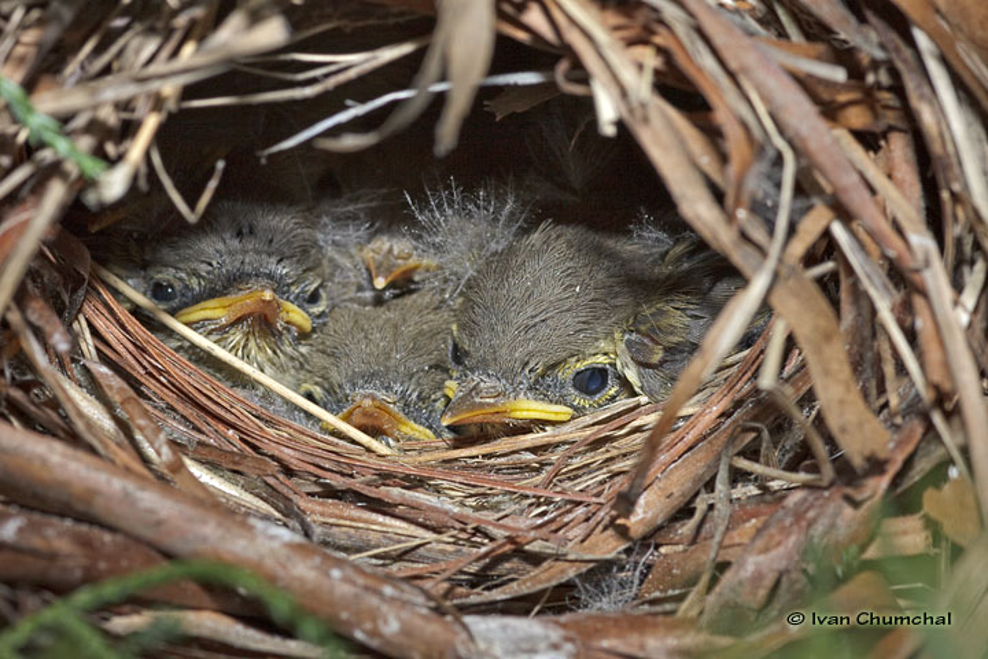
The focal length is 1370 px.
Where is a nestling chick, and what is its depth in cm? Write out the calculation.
Position in the image: (577, 323)
Endpoints: (453, 370), (725, 271)
Size in the image = sqrt((725 - 453)**2 + (370 - 271)**2) = 289 px
Physical size ~ 3.2 cm
Depth = focal length * physical size / size in the image = 1370 * 3.2 / 289 = 15.2 cm
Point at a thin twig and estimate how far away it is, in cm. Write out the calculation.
Position in the image: (240, 363)
Endpoints: (92, 267), (391, 453)
Size in the image = sqrt((391 - 92)**2 + (453 - 267)**2) = 352 px
Physical size ~ 3.8 cm
Depth = focal length * physical size / size in the image = 1370 * 3.8 / 352 = 14.8 cm
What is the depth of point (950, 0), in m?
0.107
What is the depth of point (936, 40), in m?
0.106
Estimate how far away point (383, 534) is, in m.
0.126
